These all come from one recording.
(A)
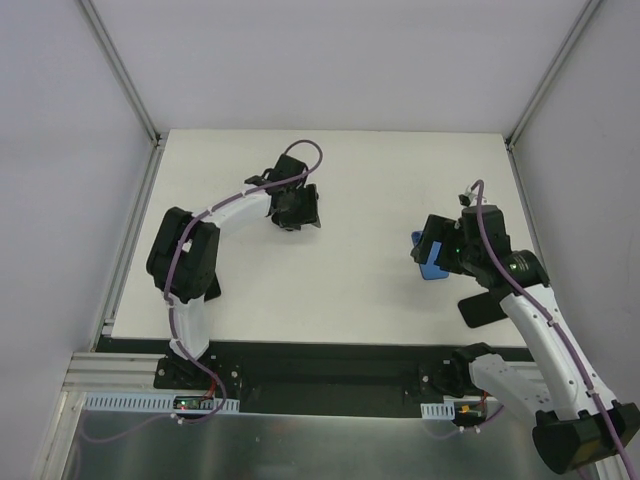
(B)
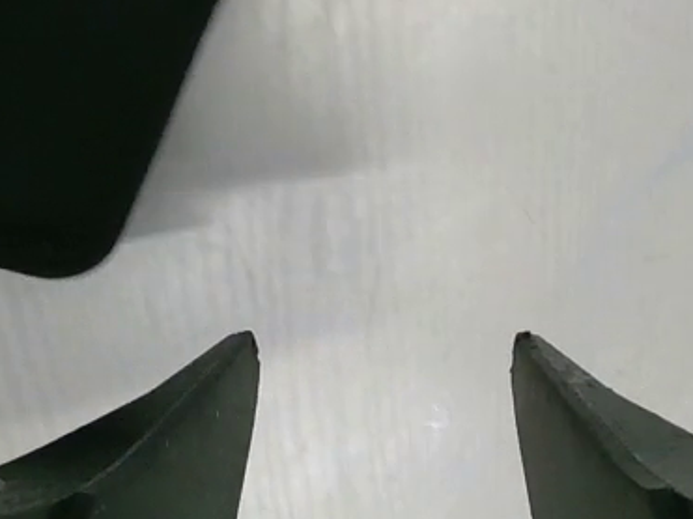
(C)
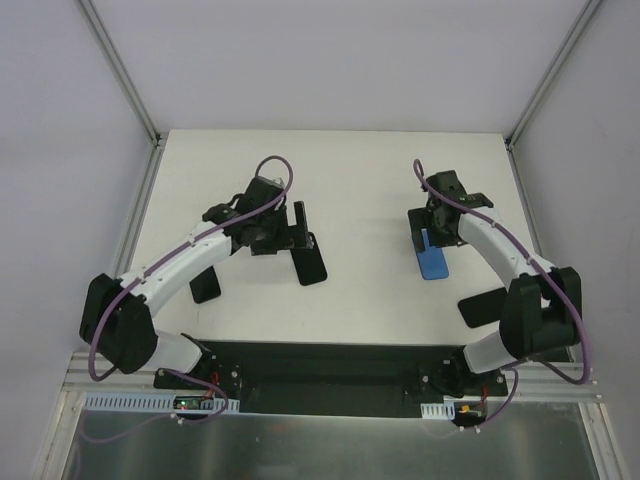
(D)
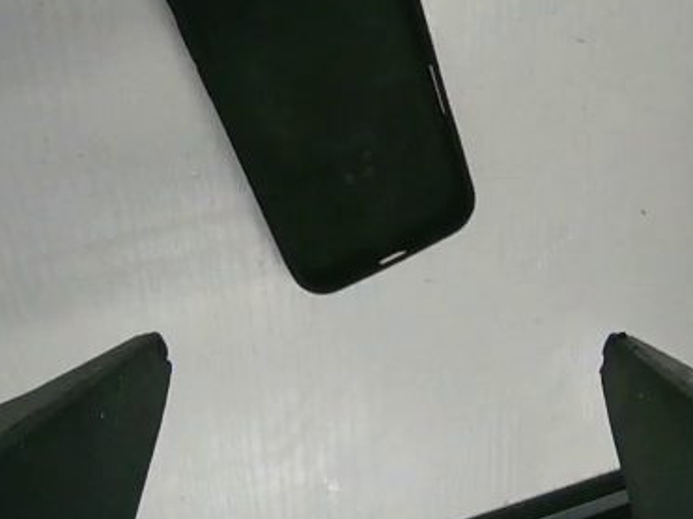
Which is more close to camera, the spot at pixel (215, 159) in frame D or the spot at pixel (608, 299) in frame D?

That would be the spot at pixel (215, 159) in frame D.

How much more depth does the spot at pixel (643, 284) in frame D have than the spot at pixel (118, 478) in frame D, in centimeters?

by 21.1 cm

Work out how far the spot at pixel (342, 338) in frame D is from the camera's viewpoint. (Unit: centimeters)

Approximately 29.2 cm.

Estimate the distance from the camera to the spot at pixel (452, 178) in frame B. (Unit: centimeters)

19.2 cm, roughly.

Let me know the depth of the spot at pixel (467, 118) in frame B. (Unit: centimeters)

That's 18.5 cm.

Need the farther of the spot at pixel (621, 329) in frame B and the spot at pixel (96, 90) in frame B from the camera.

The spot at pixel (621, 329) in frame B, it's more distant.

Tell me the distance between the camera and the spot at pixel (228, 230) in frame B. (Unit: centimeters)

Maybe 17.9 cm.

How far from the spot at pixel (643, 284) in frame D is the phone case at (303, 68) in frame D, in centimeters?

About 19.4 cm, straight-line.

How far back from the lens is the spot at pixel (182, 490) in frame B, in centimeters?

Maybe 10.1 cm.

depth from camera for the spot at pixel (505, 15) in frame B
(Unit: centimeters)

Approximately 17.7 cm.

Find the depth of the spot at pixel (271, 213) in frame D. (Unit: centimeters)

About 26.0 cm from the camera.

